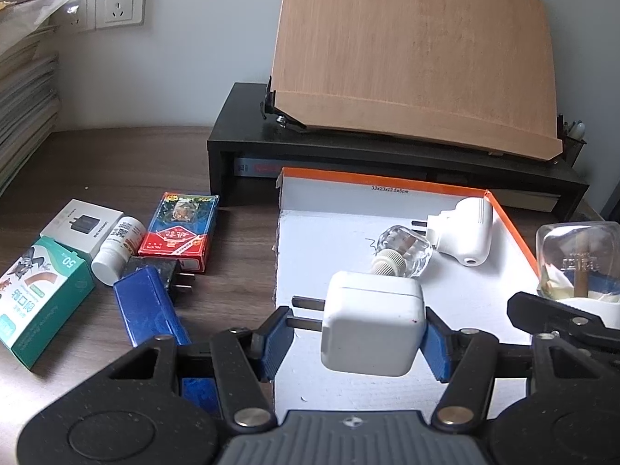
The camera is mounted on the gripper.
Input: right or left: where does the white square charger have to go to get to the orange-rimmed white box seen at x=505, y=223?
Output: right
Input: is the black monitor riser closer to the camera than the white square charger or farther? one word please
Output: farther
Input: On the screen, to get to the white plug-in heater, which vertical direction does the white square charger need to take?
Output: up
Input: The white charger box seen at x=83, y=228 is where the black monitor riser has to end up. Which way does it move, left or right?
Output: left
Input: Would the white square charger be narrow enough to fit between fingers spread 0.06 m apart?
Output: yes
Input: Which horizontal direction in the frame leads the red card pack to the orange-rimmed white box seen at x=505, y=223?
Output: right
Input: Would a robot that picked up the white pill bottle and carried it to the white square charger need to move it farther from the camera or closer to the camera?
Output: closer
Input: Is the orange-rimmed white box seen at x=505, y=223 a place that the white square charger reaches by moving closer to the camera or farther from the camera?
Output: farther
